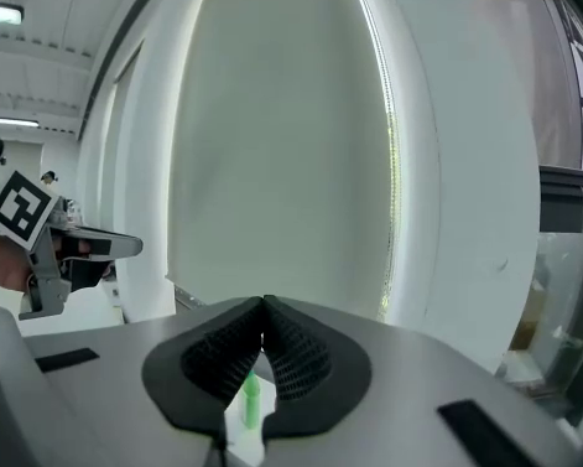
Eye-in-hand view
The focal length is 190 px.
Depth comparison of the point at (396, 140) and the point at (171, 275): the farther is the point at (171, 275).
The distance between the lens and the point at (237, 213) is 49.4 cm.
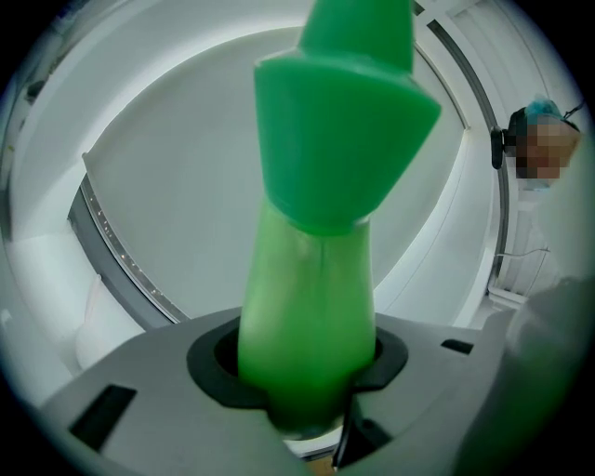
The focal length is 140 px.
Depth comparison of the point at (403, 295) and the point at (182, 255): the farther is the point at (403, 295).
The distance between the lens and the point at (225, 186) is 23.3 cm.
